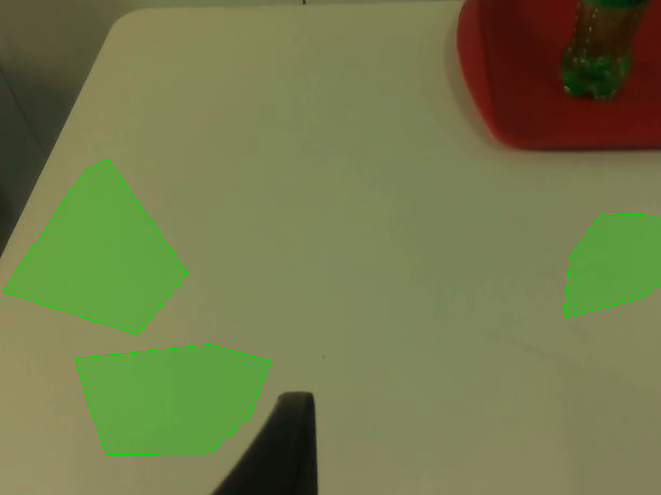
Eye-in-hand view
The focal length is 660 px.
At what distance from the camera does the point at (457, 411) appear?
42.2 cm.

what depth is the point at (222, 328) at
47.3 cm.

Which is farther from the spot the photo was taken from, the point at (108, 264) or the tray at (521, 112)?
The tray at (521, 112).

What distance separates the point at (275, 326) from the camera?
47.1 cm.

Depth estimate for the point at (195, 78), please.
67.2 cm.

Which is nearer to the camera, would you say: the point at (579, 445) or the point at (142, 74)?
The point at (579, 445).

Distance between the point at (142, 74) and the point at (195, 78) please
5.7 cm.

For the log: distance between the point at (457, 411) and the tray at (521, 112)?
30.2 cm.

